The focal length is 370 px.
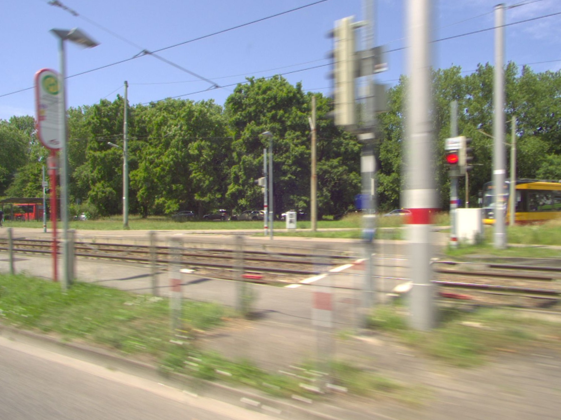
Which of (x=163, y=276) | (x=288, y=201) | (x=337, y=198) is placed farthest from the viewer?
(x=337, y=198)

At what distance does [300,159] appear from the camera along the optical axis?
38.5 meters

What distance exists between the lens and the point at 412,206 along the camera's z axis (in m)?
4.07

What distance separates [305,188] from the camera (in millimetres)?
39724

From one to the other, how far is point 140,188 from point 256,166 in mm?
20225

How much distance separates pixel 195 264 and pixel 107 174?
45047mm

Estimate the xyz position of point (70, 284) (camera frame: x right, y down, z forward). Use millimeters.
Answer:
(-3249, 1106, 5779)

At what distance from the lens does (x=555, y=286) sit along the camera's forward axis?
297 inches

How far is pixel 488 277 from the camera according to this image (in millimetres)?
8217

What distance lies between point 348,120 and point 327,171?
3337 cm

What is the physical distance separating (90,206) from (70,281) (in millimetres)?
45492

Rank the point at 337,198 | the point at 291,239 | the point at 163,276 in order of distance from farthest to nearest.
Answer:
the point at 337,198, the point at 291,239, the point at 163,276

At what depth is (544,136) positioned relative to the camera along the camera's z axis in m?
57.6

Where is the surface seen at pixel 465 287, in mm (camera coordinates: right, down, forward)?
(3526, 1417, 7066)

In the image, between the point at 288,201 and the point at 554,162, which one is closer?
the point at 288,201

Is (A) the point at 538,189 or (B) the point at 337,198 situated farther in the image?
(B) the point at 337,198

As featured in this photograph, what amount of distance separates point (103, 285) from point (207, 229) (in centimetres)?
2074

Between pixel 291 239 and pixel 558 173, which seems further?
pixel 558 173

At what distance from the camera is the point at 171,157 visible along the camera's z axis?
39.9 meters

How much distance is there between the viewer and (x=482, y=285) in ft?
24.6

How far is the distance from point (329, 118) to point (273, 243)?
9.37 meters

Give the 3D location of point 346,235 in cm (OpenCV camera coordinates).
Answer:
(327, 124, 1826)

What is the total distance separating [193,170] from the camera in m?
45.7
